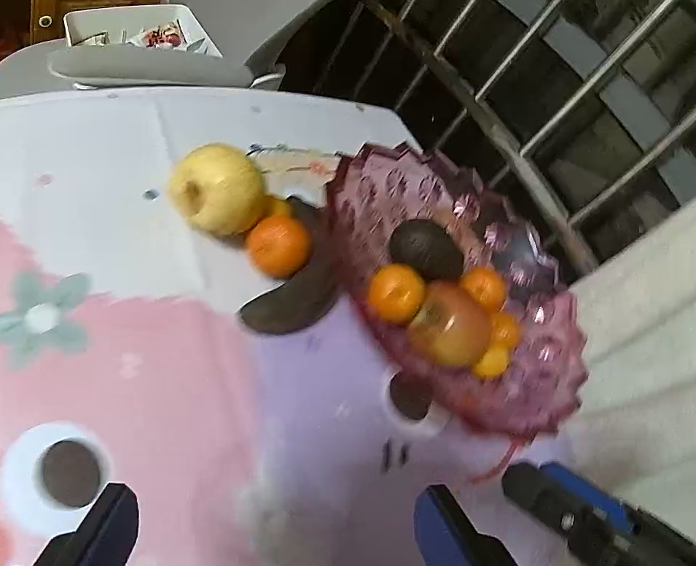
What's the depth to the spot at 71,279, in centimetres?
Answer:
About 26.5cm
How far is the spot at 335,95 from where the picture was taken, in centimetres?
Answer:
About 89.7cm
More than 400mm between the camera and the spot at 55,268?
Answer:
No
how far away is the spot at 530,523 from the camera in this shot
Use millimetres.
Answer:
About 336mm
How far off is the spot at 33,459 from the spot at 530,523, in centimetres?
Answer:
About 39.1cm
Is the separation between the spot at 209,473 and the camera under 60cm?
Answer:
Yes
